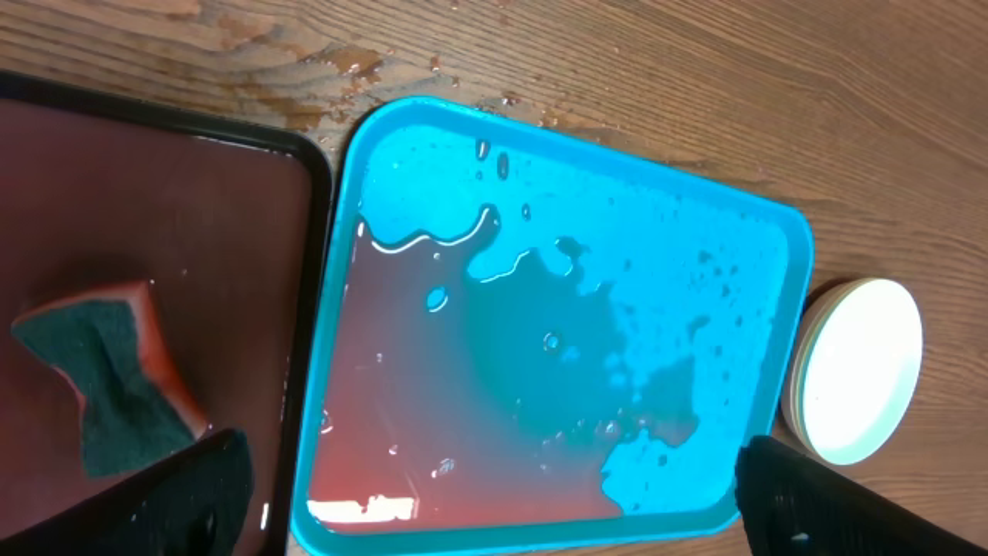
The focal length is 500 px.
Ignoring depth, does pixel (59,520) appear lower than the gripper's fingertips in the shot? Yep.
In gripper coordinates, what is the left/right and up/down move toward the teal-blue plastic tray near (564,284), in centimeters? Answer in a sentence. To line the gripper up with the teal-blue plastic tray near (564,284) in its own frame, it should move 5.0 centimetres right and 9.4 centimetres down.
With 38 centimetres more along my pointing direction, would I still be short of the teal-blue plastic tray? Nope
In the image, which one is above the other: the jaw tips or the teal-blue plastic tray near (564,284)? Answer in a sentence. In the image, the teal-blue plastic tray near (564,284) is above the jaw tips.
